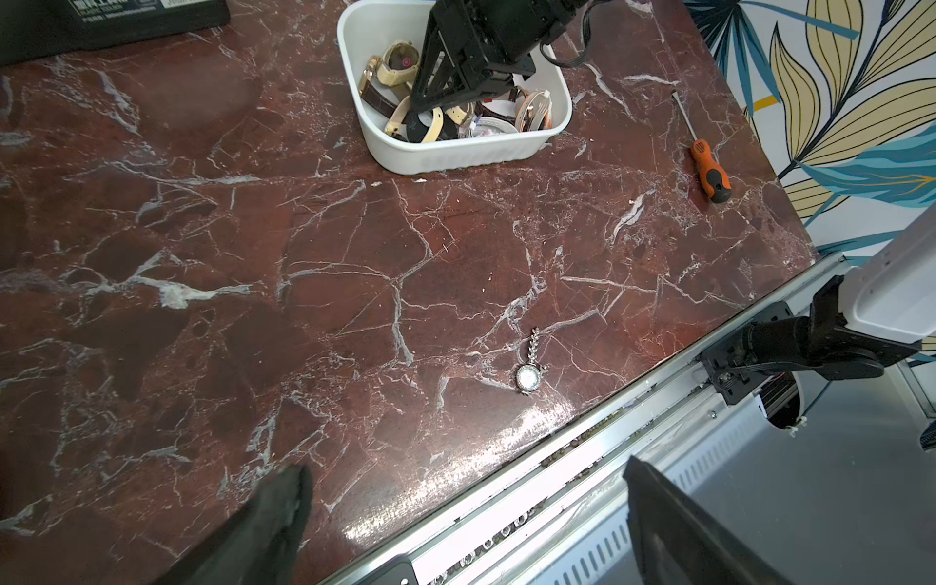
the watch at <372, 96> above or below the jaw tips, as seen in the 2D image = above
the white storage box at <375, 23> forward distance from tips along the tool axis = 14.3 inches
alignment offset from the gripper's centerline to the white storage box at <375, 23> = left 3.8 inches, then up 6.6 inches
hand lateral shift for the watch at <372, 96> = left 4.0 inches
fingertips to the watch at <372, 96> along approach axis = 13.3 inches
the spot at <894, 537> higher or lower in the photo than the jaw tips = lower
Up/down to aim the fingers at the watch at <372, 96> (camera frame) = up
